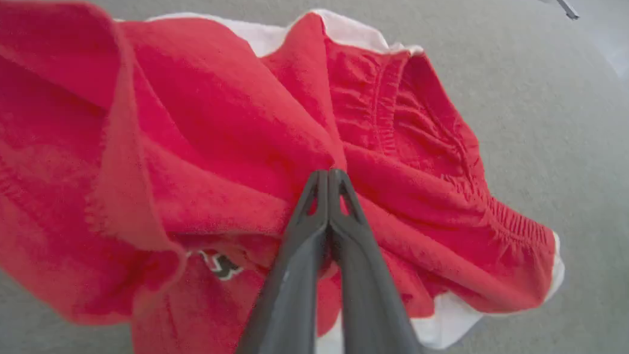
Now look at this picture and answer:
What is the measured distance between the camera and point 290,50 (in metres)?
0.179

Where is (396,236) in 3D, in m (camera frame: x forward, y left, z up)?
(0.150, -0.041, -0.030)

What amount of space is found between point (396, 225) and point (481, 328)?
3.87 inches

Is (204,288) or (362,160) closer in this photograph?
(204,288)

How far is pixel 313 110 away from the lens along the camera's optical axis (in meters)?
0.157

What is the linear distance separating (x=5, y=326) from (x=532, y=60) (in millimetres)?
458

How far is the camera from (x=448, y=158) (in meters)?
0.199

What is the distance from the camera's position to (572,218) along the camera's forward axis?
0.793 ft

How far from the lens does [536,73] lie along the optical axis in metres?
0.302

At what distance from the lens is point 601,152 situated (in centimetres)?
29.2

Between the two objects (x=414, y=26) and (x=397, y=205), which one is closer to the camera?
(x=397, y=205)

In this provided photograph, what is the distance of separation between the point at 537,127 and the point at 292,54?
0.793 ft

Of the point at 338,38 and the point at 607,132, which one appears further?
the point at 607,132

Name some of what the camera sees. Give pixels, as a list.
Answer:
- red garment (205,133)

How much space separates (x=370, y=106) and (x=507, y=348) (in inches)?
7.03

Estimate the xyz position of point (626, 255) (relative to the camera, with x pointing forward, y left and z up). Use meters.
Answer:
(0.252, -0.282, -0.072)

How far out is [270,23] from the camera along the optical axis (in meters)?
0.208

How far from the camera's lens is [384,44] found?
0.736 feet
